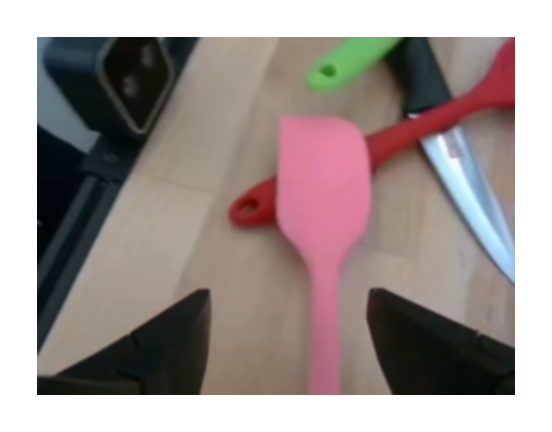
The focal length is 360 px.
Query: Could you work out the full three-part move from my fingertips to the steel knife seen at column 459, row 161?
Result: right 8.3 cm, up 3.2 cm, forward 7.0 cm
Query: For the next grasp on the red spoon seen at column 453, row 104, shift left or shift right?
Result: right
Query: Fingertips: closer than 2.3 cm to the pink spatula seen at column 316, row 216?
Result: no
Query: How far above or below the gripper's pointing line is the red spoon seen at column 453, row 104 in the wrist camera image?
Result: up 5.6 cm
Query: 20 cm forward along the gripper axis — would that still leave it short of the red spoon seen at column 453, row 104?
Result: no
